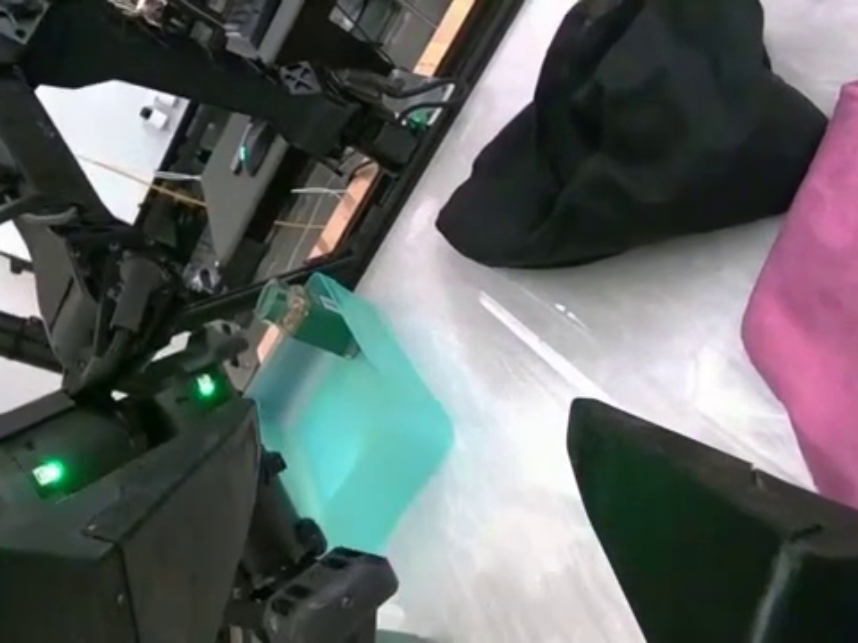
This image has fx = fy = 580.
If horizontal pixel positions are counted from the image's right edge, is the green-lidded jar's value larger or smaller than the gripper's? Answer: larger
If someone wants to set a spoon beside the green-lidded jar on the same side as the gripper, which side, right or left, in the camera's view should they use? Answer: right
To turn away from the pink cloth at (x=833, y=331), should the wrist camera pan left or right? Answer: left
